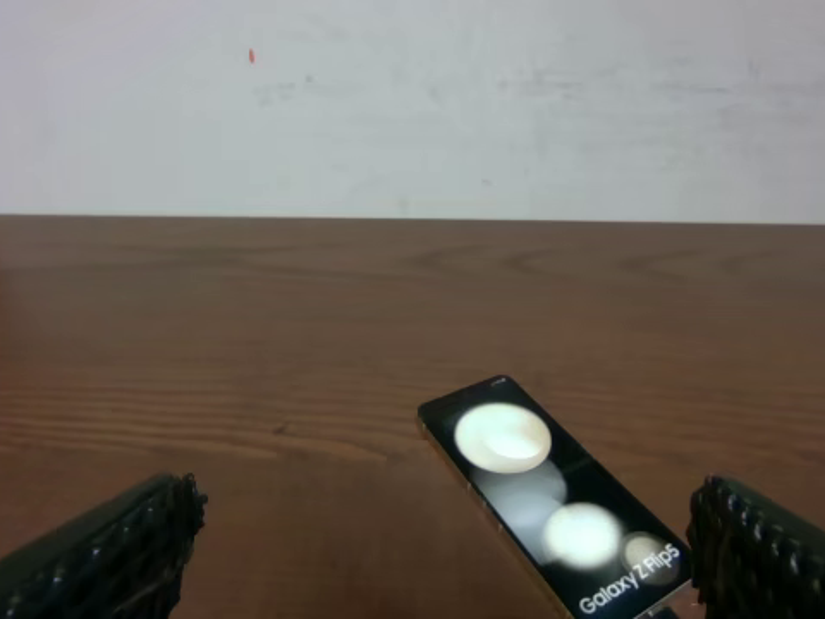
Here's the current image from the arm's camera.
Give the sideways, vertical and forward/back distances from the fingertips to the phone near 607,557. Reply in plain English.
Travel 7.5 centimetres to the right, 14.4 centimetres down and 11.0 centimetres forward.
